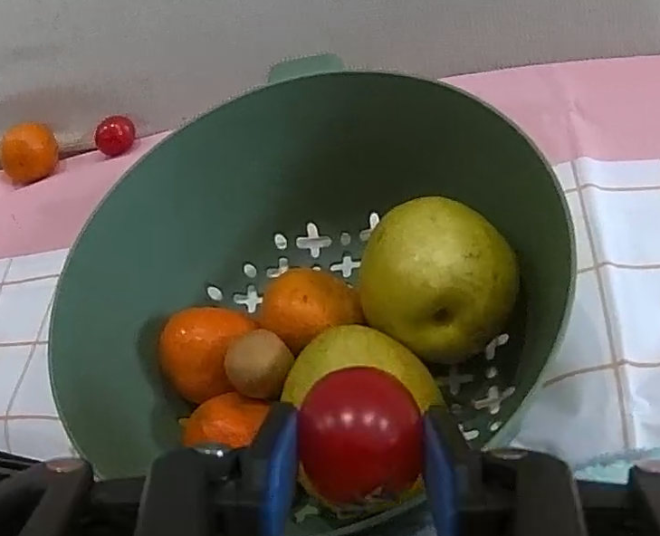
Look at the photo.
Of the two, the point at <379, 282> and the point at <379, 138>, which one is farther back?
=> The point at <379, 138>.
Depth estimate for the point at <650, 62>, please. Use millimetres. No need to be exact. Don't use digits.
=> Three hundred seventy-two millimetres.
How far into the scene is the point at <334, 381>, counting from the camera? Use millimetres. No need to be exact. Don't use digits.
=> One hundred thirty-nine millimetres.
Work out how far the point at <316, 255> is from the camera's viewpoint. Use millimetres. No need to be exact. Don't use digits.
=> Three hundred thirty-five millimetres.
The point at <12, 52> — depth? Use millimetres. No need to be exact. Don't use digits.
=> Four hundred sixty-two millimetres.
